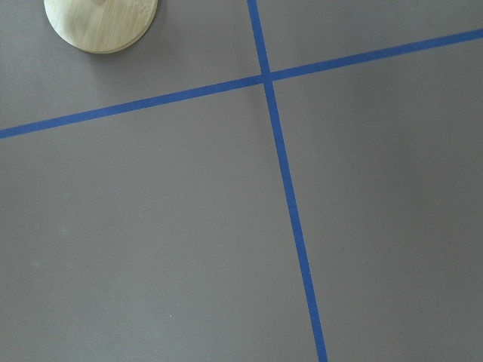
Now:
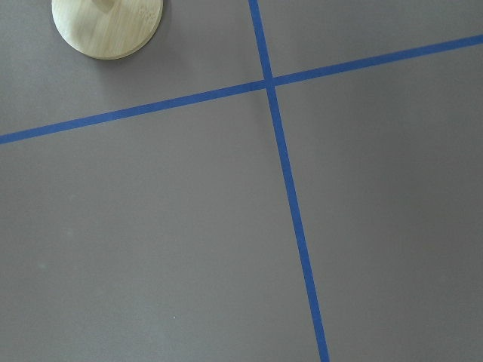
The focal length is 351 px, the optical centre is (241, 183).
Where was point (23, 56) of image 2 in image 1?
[15, 51]
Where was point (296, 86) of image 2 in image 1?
[295, 81]
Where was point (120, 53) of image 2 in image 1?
[114, 47]
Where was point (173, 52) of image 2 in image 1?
[169, 46]
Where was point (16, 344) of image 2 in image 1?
[11, 343]
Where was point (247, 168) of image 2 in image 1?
[244, 165]
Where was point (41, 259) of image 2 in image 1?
[35, 257]
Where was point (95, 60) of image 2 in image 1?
[88, 54]
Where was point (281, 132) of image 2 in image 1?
[279, 128]
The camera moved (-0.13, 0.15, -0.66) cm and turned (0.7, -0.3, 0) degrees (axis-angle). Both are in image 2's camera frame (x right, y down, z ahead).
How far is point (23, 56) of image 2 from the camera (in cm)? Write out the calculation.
Same point in image 1: (15, 51)
Lens distortion: small
With the camera's turn undone = (15, 51) rotated by (-0.7, 0.3, 0) degrees = (19, 56)
Shift in x = 19 - 23 = -4 px, too small to triangulate
Depth: about 41.4 cm
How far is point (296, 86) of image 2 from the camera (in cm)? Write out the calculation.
Same point in image 1: (295, 81)
Lens distortion: small
With the camera's turn undone = (295, 81) rotated by (-0.7, 0.3, 0) degrees = (297, 86)
Shift in x = 297 - 296 = 1 px, too small to triangulate
Depth: about 40.0 cm
